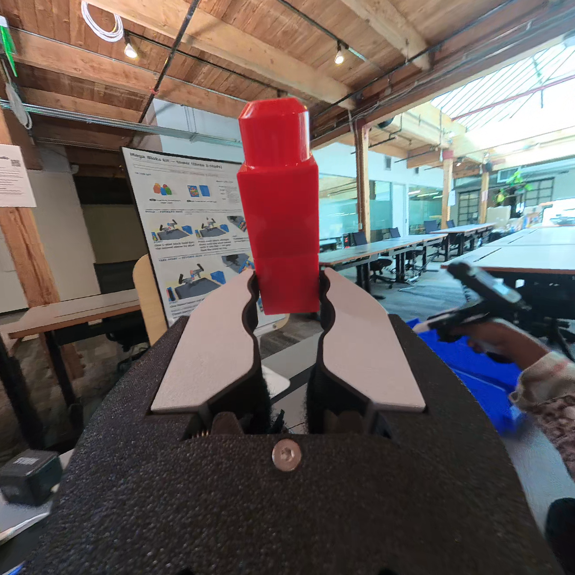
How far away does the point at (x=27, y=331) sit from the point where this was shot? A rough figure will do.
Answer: It's 1.2 meters away.
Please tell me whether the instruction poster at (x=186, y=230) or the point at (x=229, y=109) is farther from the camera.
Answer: Probably the point at (x=229, y=109).
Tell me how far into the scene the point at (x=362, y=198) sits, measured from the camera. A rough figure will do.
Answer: Roughly 4.8 meters.
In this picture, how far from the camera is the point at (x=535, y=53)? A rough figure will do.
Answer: About 2.9 meters.
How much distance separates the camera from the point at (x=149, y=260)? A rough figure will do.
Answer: Close to 0.5 meters.
